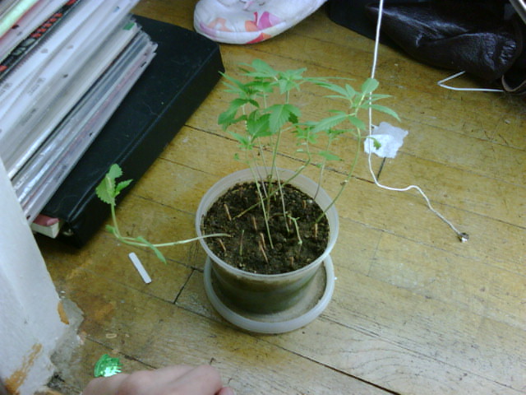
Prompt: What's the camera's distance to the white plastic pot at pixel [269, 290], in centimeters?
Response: 65.1cm

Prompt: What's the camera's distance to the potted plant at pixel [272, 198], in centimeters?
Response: 68.0cm

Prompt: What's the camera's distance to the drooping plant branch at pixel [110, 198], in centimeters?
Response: 57.3cm

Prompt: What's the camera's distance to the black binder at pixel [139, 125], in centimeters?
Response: 78.1cm

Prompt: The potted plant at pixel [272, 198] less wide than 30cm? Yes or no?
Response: yes

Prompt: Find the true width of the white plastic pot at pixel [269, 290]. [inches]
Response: 4.3in

